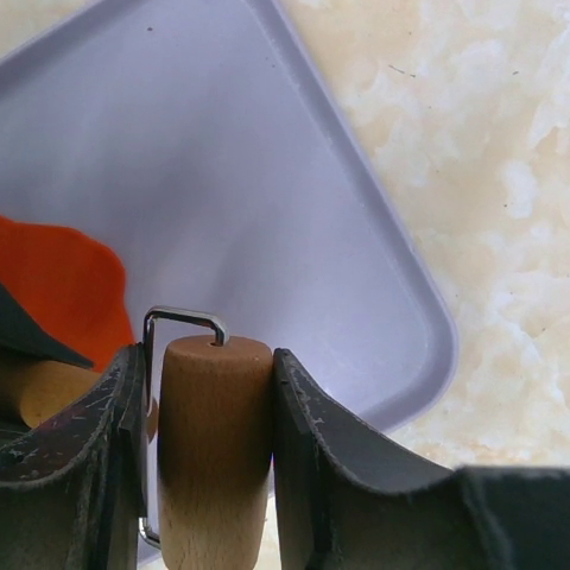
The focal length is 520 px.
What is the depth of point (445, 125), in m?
0.225
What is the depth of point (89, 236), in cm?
23.1
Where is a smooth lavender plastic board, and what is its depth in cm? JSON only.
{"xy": [149, 131], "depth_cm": 22.5}
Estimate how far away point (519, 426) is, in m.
0.238
